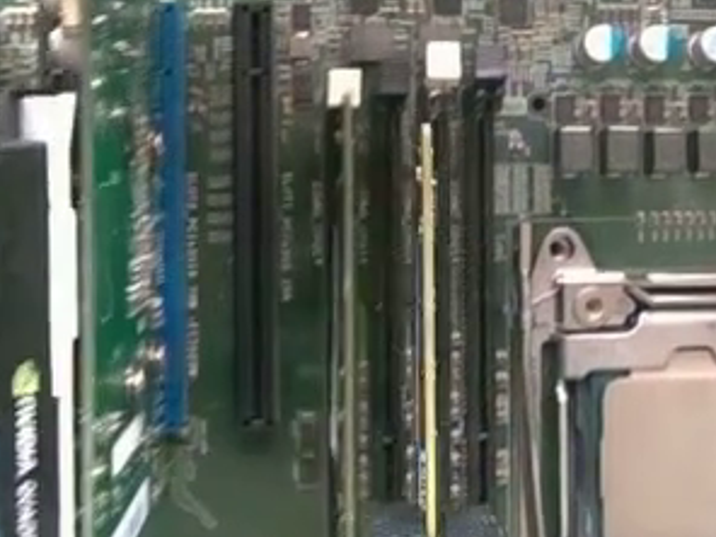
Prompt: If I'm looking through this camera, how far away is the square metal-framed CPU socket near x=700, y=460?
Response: 21.4 centimetres

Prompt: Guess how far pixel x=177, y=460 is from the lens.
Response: 21.5 centimetres

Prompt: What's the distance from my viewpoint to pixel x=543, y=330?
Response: 21.4 centimetres

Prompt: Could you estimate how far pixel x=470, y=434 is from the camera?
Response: 21.4 centimetres

